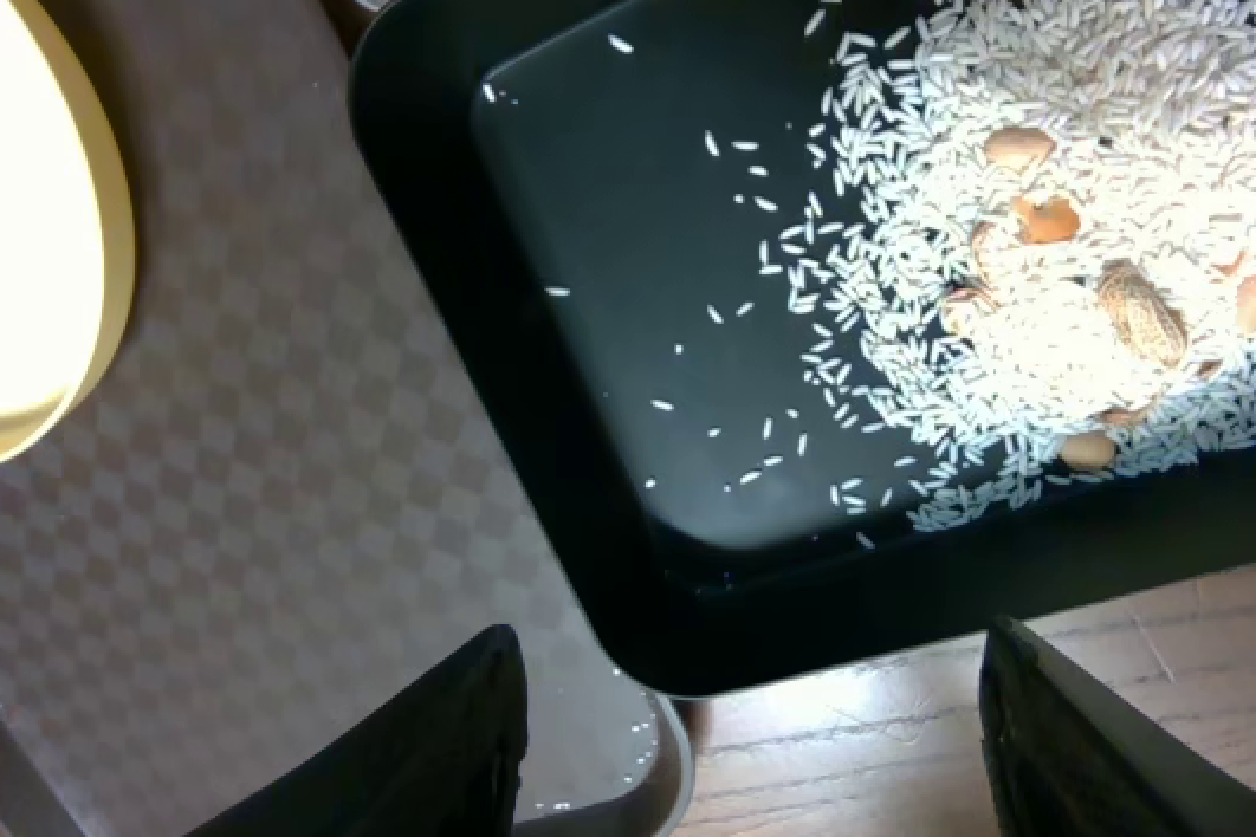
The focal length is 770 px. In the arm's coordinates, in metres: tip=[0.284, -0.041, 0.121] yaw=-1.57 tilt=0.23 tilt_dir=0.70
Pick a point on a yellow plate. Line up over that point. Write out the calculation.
Yellow plate: pixel (60, 190)
Going straight down, the gripper lands at: (808, 414)
Error right in the image ≈ -0.237 m
Error up in the image ≈ 0.063 m
Image right, in the arm's axes = (cos(yaw), sin(yaw)) = (cos(-1.57), sin(-1.57)) = (0.001, -1.000)
Image up, in the arm's axes = (-sin(yaw), cos(yaw)) = (1.000, 0.001)
Move = error right · image right + error up · image up = -0.237 · (0.001, -1.000) + 0.063 · (1.000, 0.001) = (0.063, 0.237) m
Target = tip + move = (0.284, -0.041) + (0.063, 0.237) = (0.347, 0.196) m
Distance to move = √(0.063² + 0.237²) = 0.245 m
Lined up before the move (within 0.02 m)? 0.245 ≥ 0.02, so no
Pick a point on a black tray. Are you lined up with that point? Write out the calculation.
Black tray: pixel (559, 187)
Going straight down, the gripper lands at: (808, 414)
Error right in the image ≈ -0.071 m
Error up in the image ≈ 0.063 m
Image right, in the arm's axes = (cos(yaw), sin(yaw)) = (cos(-1.57), sin(-1.57)) = (0.001, -1.000)
Image up, in the arm's axes = (-sin(yaw), cos(yaw)) = (1.000, 0.001)
Move = error right · image right + error up · image up = -0.071 · (0.001, -1.000) + 0.063 · (1.000, 0.001) = (0.063, 0.071) m
Target = tip + move = (0.284, -0.041) + (0.063, 0.071) = (0.347, 0.030) m
Distance to move = √(0.063² + 0.071²) = 0.095 m
Lined up (within 0.02 m)? 0.095 ≥ 0.02, so no
